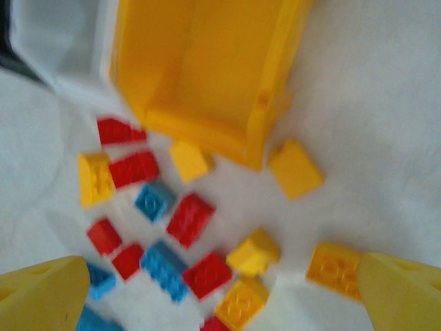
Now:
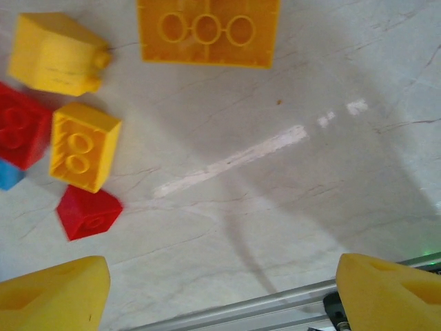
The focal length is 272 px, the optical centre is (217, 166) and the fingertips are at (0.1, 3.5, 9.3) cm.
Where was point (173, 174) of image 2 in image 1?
out of view
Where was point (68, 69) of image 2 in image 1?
[255, 265]
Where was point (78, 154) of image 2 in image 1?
[238, 308]
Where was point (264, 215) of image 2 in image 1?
out of view
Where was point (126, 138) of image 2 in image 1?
[268, 303]
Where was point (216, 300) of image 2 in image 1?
out of view
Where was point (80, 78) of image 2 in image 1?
[259, 268]
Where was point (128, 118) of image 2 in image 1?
[274, 293]
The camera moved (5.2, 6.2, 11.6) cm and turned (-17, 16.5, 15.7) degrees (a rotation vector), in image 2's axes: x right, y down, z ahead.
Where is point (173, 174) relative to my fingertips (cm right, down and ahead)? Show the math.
Same point in image 1: out of view, so can't triangulate
Estimated depth ≈ 19.3 cm
Right of the camera = (x - centre x) × depth / focal length = (173 - 217) × 19.3 / 272 = -3.1 cm
Down from the camera = (y - centre y) × depth / focal length = (174 - 166) × 19.3 / 272 = 0.6 cm
From the fingertips = (right, down, depth) - fingertips = (-3.1, 0.6, 19.3) - (0.1, 3.5, 9.3) = (-3.2, -2.9, 10.0) cm
Would closing now pinch that exact spot? no
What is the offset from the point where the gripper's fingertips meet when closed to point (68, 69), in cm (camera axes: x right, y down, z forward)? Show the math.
Same point in image 1: (255, 265)
Lens distortion: small
With the camera's turn undone = (255, 265) rotated by (17, -16.5, -15.7) degrees = (190, 178)
Parallax in x = 190 - 68 = 122 px
Pixels from centre = 190 - 217 = -27 px
Depth = (focal length × move right - pixels from centre × move ahead) / parallax = (272 × 5.2 - (-27) × 11.6) / 122 = (1414.4 - (-313.2)) / 122 = 1727.6 / 122 = 14.2 cm
Right of the camera = (x - centre x) × depth / focal length = (68 - 217) × 14.2 / 272 = -7.8 cm
Down from the camera = (y - centre y) × depth / focal length = (69 - 166) × 14.2 / 272 = -5.1 cm
From the fingertips = (right, down, depth) - fingertips = (-7.8, -5.1, 14.2) - (0.1, 3.5, 9.3) = (-7.9, -8.6, 4.9) cm
Would closing now pinch that exact spot? no
